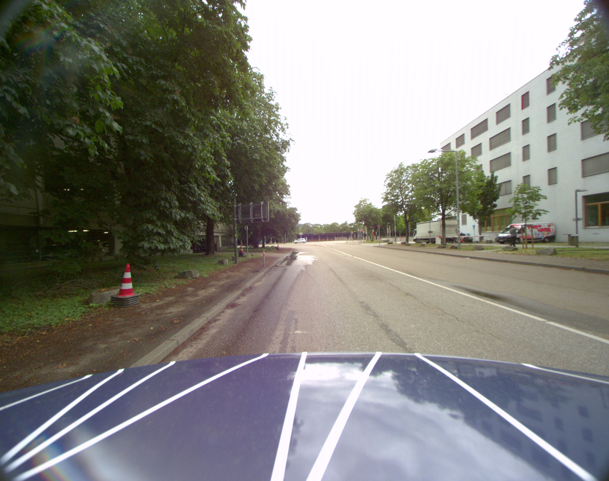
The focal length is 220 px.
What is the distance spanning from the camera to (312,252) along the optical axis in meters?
27.0

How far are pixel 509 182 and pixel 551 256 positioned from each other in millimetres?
27196

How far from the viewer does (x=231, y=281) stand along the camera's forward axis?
904cm

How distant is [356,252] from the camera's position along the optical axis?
75.2 feet

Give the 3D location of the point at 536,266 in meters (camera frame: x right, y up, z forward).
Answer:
(10.12, -1.14, 9.55)

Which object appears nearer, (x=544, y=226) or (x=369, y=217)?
(x=544, y=226)

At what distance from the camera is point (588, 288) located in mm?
6231

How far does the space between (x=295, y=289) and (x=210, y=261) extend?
9.30m

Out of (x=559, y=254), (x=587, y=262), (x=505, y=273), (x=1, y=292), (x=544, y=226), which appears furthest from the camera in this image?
(x=544, y=226)

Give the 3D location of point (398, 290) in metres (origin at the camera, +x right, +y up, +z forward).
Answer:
(2.93, -1.57, 6.86)

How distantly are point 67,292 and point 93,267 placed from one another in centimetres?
575

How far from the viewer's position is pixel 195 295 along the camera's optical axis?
656 cm

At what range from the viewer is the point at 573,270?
324 inches

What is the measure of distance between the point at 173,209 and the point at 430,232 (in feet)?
108

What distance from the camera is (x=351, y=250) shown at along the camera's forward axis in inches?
1087

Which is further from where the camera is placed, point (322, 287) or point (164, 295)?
point (322, 287)

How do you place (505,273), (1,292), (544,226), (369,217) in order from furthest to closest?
1. (369,217)
2. (544,226)
3. (505,273)
4. (1,292)

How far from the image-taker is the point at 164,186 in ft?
23.1

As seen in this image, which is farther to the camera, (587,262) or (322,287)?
(587,262)

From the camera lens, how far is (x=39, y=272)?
30.3ft

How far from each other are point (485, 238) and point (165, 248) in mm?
44282

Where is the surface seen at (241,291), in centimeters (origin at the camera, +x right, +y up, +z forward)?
(-203, -163, 704)

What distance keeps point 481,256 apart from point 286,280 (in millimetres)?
12925
